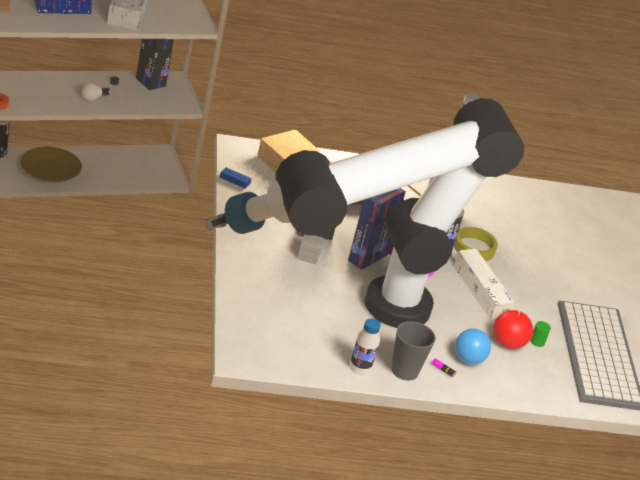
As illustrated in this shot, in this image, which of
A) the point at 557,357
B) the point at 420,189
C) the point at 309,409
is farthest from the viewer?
the point at 309,409

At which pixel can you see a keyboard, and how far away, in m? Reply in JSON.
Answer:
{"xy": [599, 355], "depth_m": 3.058}

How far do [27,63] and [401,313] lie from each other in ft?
8.92

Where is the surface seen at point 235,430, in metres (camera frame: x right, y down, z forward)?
(-0.224, 0.506, 4.076)

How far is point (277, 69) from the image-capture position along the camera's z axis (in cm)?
565.1

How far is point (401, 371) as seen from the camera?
289.1 centimetres

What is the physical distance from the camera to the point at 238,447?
402.7 cm

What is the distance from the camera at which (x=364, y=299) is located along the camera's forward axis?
121.25 inches

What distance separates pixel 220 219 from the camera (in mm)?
2759

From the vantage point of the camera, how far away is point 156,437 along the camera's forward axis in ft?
13.11

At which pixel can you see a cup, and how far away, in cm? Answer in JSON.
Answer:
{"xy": [411, 349], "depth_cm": 284.7}

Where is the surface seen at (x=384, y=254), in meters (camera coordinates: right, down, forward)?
(0.135, 0.030, 3.201)

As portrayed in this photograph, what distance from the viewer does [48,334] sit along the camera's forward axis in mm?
4234

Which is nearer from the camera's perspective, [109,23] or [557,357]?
[557,357]

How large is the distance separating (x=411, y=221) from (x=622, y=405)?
1.777 ft

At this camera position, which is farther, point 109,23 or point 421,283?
point 109,23

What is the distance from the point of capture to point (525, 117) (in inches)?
225.65

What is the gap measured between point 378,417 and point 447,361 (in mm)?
1283

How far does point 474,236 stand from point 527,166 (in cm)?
217.7
